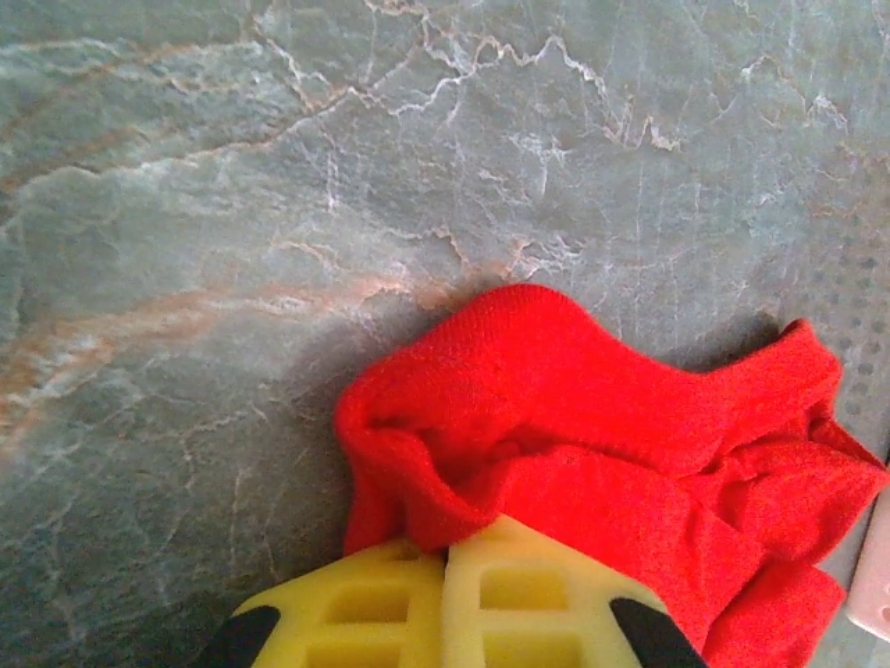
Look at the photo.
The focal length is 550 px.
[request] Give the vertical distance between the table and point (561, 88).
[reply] ~0.0 cm
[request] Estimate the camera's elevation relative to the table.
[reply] ~7.0 cm
